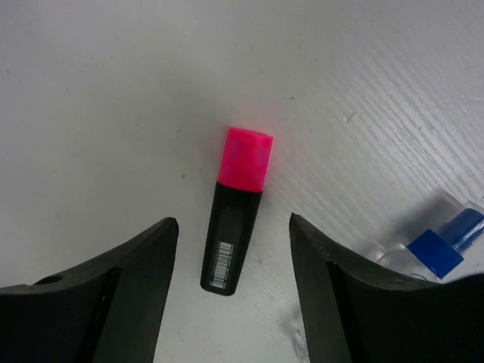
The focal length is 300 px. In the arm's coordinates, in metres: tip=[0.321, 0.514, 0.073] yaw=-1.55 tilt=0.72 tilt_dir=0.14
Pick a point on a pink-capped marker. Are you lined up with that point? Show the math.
Pink-capped marker: pixel (240, 179)
Going straight down, the gripper lands at: (239, 210)
Offset right in the image ~ 0.001 m
Offset up in the image ~ 0.018 m
Image right, in the arm's axes = (cos(yaw), sin(yaw)) = (cos(-1.55), sin(-1.55)) = (0.021, -1.000)
Image up, in the arm's axes = (-sin(yaw), cos(yaw)) = (1.000, 0.021)
Move = offset right * image right + offset up * image up = 0.001 * (0.021, -1.000) + 0.018 * (1.000, 0.021) = (0.018, -0.001) m
Target = tip + move = (0.321, 0.514) + (0.018, -0.001) = (0.339, 0.513) m
Length of the move = sqrt(0.018**2 + (-0.001)**2) = 0.018 m
Lined up (within 0.02 m)? 0.018 < 0.02, so yes
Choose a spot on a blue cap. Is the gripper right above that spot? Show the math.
Blue cap: pixel (439, 249)
Going straight down, the gripper lands at: (239, 210)
Offset right in the image ~ 0.107 m
Offset up in the image ~ -0.018 m
Image right, in the arm's axes = (cos(yaw), sin(yaw)) = (cos(-1.55), sin(-1.55)) = (0.021, -1.000)
Image up, in the arm's axes = (-sin(yaw), cos(yaw)) = (1.000, 0.021)
Move = offset right * image right + offset up * image up = 0.107 * (0.021, -1.000) + (-0.018) * (1.000, 0.021) = (-0.016, -0.107) m
Target = tip + move = (0.321, 0.514) + (-0.016, -0.107) = (0.305, 0.407) m
Length of the move = sqrt((-0.016)**2 + (-0.107)**2) = 0.108 m
Lined up (within 0.02 m)? 0.108 >= 0.02, so no
